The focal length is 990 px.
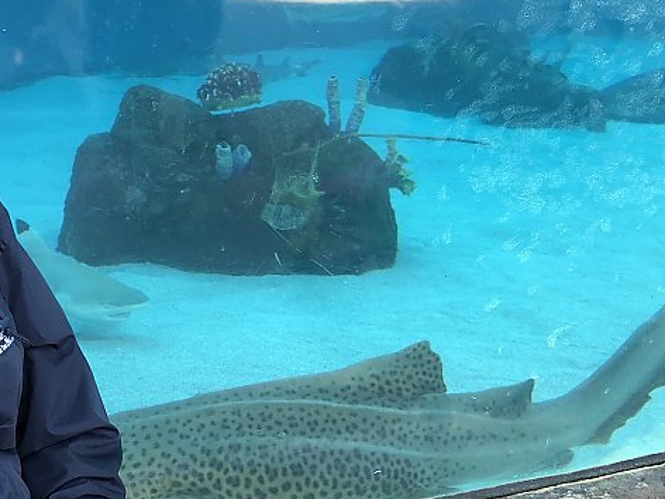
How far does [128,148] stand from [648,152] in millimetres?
1794

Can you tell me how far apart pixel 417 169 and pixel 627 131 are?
79cm

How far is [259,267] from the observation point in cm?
297

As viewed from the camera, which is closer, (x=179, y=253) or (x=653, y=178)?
(x=179, y=253)

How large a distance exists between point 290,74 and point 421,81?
17.2 inches

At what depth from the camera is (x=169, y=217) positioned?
111 inches

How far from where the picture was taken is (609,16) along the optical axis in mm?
3183

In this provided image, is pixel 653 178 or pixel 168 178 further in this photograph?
pixel 653 178

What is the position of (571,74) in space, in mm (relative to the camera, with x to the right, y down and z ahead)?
(739, -546, 3227)

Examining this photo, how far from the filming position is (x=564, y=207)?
11.2 ft

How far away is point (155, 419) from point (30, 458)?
1.18 m

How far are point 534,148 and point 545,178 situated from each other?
4.5 inches

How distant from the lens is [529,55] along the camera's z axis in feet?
10.2

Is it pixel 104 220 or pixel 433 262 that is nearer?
pixel 104 220

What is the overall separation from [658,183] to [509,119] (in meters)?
0.68

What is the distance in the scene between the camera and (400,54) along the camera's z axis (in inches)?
114

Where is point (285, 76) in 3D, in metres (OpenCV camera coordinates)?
(-0.13, -0.48, 2.76)

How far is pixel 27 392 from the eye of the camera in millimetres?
1641

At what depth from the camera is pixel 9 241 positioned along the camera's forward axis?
5.38ft

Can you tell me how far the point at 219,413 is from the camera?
2898 mm

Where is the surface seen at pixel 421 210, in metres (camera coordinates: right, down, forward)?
(0.28, -0.12, 3.16)
